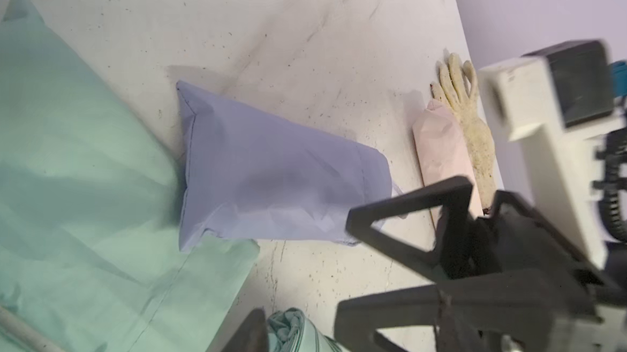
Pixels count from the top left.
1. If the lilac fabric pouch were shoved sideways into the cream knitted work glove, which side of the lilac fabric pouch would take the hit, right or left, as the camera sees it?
right
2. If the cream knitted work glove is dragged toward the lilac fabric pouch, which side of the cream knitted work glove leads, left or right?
left
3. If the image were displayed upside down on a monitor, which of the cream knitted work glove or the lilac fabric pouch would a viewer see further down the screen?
the cream knitted work glove
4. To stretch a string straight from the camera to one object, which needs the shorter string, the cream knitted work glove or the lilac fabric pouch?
the lilac fabric pouch
